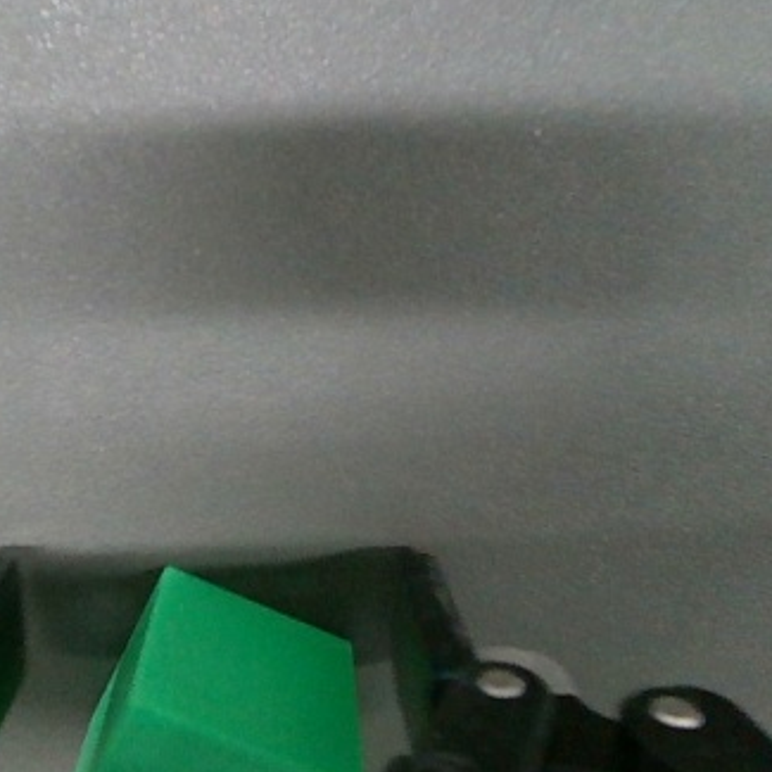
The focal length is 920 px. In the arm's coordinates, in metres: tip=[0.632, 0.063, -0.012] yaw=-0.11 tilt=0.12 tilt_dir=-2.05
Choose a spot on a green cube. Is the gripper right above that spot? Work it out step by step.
Green cube: pixel (214, 742)
Where the gripper would land: (208, 638)
Error right in the image ≈ 0.005 m
Error up in the image ≈ 0.010 m, after correcting for the viewing angle (in raw pixels, the point is below the landing spot)
Image right, in the arm's axes = (cos(yaw), sin(yaw)) = (cos(-0.11), sin(-0.11)) = (0.994, -0.110)
Image up, in the arm's axes = (-sin(yaw), cos(yaw)) = (0.110, 0.994)
Move = error right * image right + error up * image up = 0.005 * (0.994, -0.110) + 0.010 * (0.110, 0.994) = (0.006, 0.009) m
Target = tip + move = (0.632, 0.063) + (0.006, 0.009) = (0.638, 0.072) m
Length of the move = sqrt(0.006^2 + 0.009^2) = 0.011 m
Lined up (within 0.02 m)? 0.011 < 0.02, so yes
